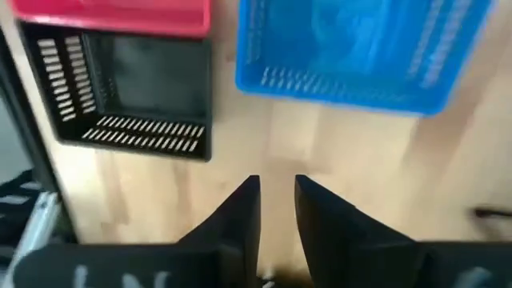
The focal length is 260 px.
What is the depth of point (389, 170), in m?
0.28
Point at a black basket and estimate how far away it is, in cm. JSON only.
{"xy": [128, 88], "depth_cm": 27.3}
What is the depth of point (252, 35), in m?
0.20
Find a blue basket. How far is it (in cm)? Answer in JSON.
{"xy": [361, 55], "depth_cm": 22.4}
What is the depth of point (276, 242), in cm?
34.1
